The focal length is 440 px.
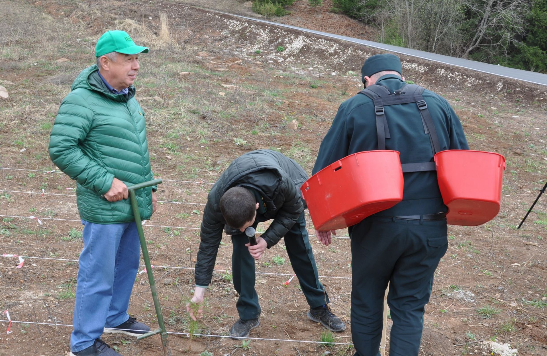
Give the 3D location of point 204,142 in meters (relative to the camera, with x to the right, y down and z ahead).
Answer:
(-1.09, -0.57, 7.03)

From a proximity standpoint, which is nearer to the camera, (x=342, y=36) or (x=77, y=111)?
(x=77, y=111)

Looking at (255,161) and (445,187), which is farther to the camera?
(255,161)

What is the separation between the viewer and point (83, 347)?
8.00ft

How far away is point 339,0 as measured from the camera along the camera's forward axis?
22.5m

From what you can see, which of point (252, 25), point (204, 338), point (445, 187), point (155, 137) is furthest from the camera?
point (252, 25)

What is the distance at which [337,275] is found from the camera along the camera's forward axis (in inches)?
154

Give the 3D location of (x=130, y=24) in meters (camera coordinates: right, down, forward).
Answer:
(-5.01, -5.39, 15.52)

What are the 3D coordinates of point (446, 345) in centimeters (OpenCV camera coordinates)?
(117, 113, 299)

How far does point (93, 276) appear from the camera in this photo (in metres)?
2.40

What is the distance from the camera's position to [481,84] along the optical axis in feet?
36.2

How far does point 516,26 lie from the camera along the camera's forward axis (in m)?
15.7

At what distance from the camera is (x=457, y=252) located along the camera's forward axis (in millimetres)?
4492

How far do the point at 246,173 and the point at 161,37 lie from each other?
537 inches

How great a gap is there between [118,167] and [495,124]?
8.52 m

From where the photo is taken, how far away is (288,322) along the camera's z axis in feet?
10.4

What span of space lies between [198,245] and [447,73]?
32.5 ft

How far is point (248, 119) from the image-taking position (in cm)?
816

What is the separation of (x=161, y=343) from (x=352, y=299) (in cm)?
127

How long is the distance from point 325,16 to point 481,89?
41.9 feet

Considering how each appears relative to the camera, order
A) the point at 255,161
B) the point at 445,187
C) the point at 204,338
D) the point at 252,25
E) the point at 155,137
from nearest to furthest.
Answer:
1. the point at 445,187
2. the point at 255,161
3. the point at 204,338
4. the point at 155,137
5. the point at 252,25

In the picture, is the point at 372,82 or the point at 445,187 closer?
the point at 445,187

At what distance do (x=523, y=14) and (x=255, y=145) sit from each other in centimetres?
1407
